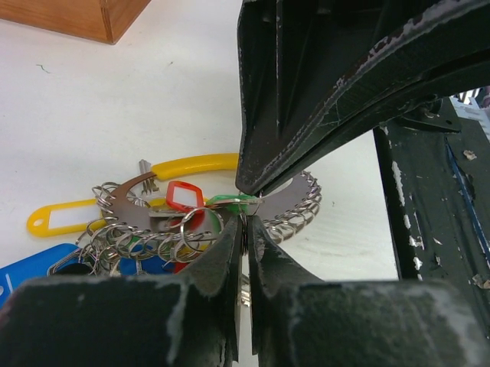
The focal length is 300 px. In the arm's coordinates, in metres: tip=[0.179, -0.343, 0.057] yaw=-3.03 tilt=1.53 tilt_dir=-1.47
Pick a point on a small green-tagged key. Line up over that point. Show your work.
Small green-tagged key: at (235, 202)
Where the gripper would land: (245, 221)
Error right in the picture ≈ -0.004 m
Error up in the picture ≈ 0.015 m
Picture right, in the arm's axes = (cos(yaw), sin(yaw)) = (cos(-3.03), sin(-3.03)) = (-0.994, -0.111)
Picture up, in the arm's axes = (-sin(yaw), cos(yaw)) = (0.111, -0.994)
Move = error right * picture right + error up * picture up = -0.004 * (-0.994, -0.111) + 0.015 * (0.111, -0.994) = (0.006, -0.014) m
Target = tip + move = (0.179, -0.343) + (0.006, -0.014) = (0.185, -0.357) m
Length of the move = sqrt(0.006^2 + (-0.014)^2) = 0.015 m
Lined up already (within 0.02 m)? 0.015 < 0.02, so yes
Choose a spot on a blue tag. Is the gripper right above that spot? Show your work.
Blue tag: at (33, 267)
Where the gripper would land: (245, 221)
Error right in the picture ≈ -0.111 m
Error up in the picture ≈ -0.014 m
Picture right, in the arm's axes = (cos(yaw), sin(yaw)) = (cos(-3.03), sin(-3.03)) = (-0.994, -0.111)
Picture up, in the arm's axes = (-sin(yaw), cos(yaw)) = (0.111, -0.994)
Move = error right * picture right + error up * picture up = -0.111 * (-0.994, -0.111) + (-0.014) * (0.111, -0.994) = (0.109, 0.026) m
Target = tip + move = (0.179, -0.343) + (0.109, 0.026) = (0.288, -0.317) m
Length of the move = sqrt(0.109^2 + 0.026^2) = 0.112 m
Lined up (within 0.02 m)? 0.112 >= 0.02, so no
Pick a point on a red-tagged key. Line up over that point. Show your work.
Red-tagged key: at (184, 196)
Where the gripper would land: (245, 221)
Error right in the picture ≈ -0.033 m
Error up in the picture ≈ 0.023 m
Picture right, in the arm's axes = (cos(yaw), sin(yaw)) = (cos(-3.03), sin(-3.03)) = (-0.994, -0.111)
Picture up, in the arm's axes = (-sin(yaw), cos(yaw)) = (0.111, -0.994)
Move = error right * picture right + error up * picture up = -0.033 * (-0.994, -0.111) + 0.023 * (0.111, -0.994) = (0.035, -0.019) m
Target = tip + move = (0.179, -0.343) + (0.035, -0.019) = (0.214, -0.362) m
Length of the move = sqrt(0.035^2 + (-0.019)^2) = 0.040 m
Lined up already (within 0.02 m)? 0.040 >= 0.02, so no
